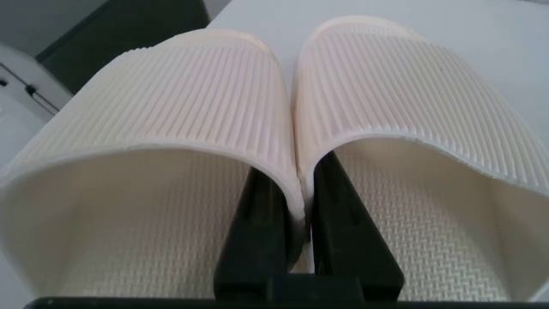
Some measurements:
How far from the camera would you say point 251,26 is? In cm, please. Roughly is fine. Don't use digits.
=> Forty centimetres.
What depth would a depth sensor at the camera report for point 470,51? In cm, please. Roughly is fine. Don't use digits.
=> Twenty-nine centimetres.
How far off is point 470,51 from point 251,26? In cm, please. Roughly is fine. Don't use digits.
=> Twenty-eight centimetres.
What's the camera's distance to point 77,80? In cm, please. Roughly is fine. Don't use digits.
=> Forty-three centimetres.
